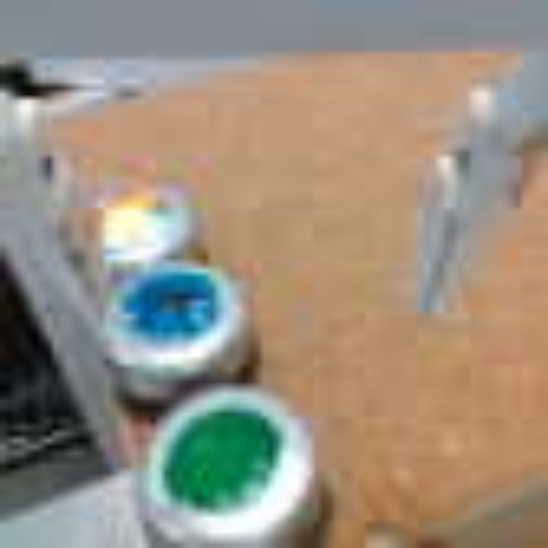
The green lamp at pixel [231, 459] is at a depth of 24.7 centimetres.
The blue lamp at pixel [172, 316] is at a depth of 29.5 centimetres.
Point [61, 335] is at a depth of 132.2 centimetres.
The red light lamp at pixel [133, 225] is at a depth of 34.6 centimetres.
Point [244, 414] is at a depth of 26.2 centimetres.
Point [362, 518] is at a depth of 26.2 centimetres.
